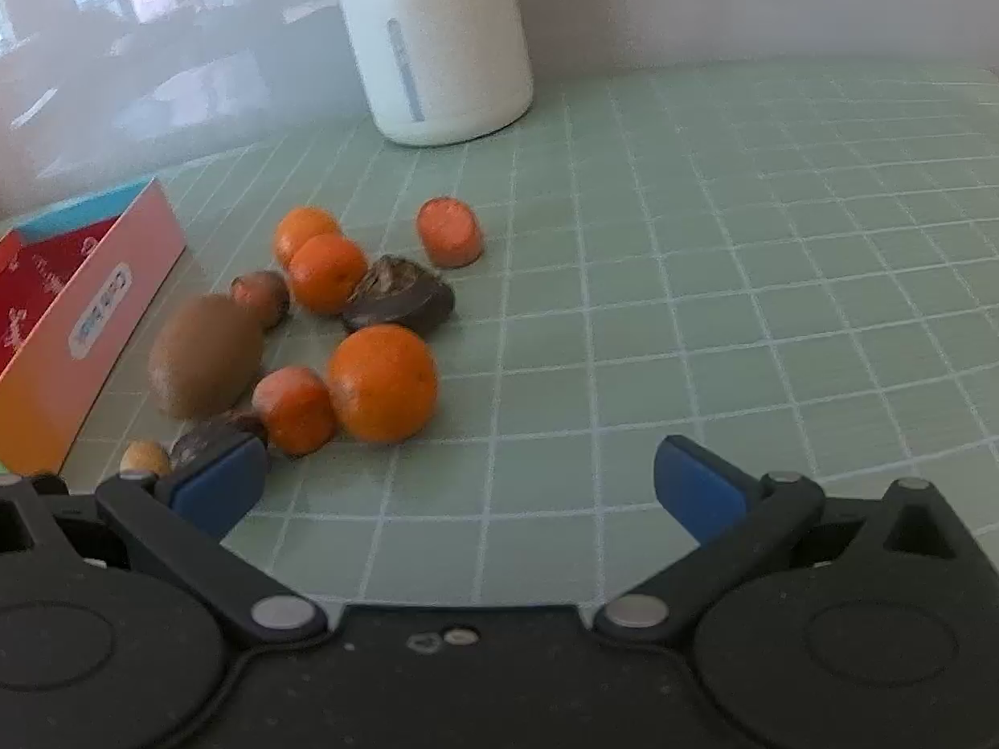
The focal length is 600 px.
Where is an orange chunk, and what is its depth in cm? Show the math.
Location: (296, 409)
Edges: (276, 371), (316, 450)
Size in pixels = √((316 - 276)² + (450 - 371)²) = 89 px
Real size ≈ 3.3 cm
Depth = focal length × real size / size in pixels = 600 × 3.3 / 89 = 22.2 cm
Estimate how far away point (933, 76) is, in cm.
36.6
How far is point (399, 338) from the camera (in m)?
0.21
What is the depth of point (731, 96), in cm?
39.0
